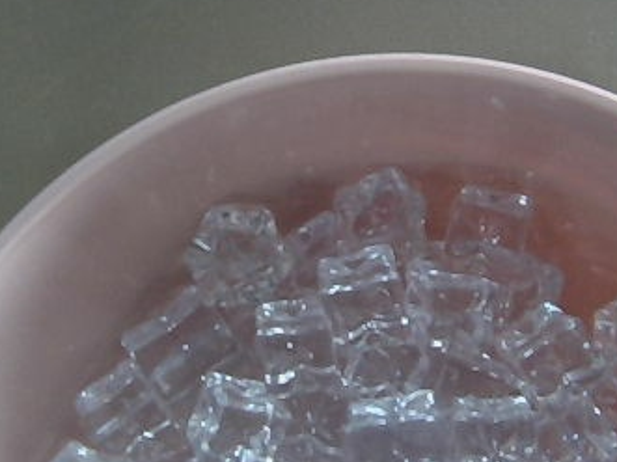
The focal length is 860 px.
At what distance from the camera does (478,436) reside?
0.673ft

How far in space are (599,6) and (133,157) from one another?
0.16 meters

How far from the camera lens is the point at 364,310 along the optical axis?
214 mm

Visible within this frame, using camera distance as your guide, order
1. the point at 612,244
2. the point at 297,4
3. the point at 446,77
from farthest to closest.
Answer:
the point at 297,4 > the point at 612,244 > the point at 446,77

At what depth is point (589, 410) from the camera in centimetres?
20.8

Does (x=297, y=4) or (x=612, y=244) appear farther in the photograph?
(x=297, y=4)

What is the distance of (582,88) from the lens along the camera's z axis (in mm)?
154

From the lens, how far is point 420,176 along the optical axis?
0.21 meters

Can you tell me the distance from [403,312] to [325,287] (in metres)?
0.02

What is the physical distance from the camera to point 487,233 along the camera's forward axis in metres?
0.21

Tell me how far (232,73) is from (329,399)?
0.357 ft

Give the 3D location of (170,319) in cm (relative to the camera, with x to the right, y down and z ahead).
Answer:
(-3.5, 2.2, 22.2)

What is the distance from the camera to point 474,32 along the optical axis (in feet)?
0.85

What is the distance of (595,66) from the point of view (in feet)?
0.84

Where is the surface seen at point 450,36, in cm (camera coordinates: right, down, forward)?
(4.3, -6.0, 26.0)

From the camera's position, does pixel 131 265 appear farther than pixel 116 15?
No

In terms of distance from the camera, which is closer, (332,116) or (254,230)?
(332,116)

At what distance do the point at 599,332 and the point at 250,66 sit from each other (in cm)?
13.0

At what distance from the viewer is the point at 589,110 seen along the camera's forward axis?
6.20 inches

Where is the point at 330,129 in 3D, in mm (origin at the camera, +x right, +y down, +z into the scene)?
(5, -22, 184)

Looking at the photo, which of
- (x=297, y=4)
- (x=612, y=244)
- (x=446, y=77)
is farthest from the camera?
(x=297, y=4)

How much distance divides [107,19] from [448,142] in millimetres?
134

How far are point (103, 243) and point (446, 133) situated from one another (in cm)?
7.8
